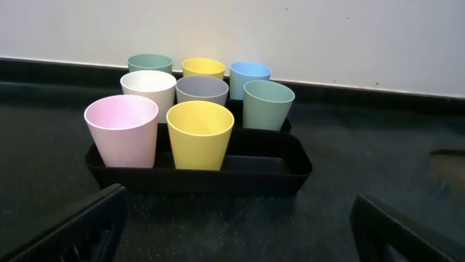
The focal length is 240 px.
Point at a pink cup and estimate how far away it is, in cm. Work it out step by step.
Pixel: (121, 116)
Endpoints: (119, 167), (121, 94)
Span in the image = √((121 - 119)² + (167 - 94)²) = 73 px
Real span ≈ 8.4 cm
Depth = focal length · real span / span in the image = 240 · 8.4 / 73 = 27.6 cm
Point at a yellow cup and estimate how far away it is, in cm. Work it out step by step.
Pixel: (200, 120)
Endpoints: (198, 169), (200, 101)
Span in the image = √((200 - 198)² + (169 - 101)²) = 68 px
Real span ≈ 8.2 cm
Depth = focal length · real span / span in the image = 240 · 8.2 / 68 = 28.9 cm
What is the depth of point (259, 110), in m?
0.329
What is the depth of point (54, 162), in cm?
30.0
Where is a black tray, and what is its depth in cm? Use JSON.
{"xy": [267, 164], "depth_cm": 34.1}
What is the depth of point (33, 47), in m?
0.429
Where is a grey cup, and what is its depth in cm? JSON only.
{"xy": [204, 88], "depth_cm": 36.3}
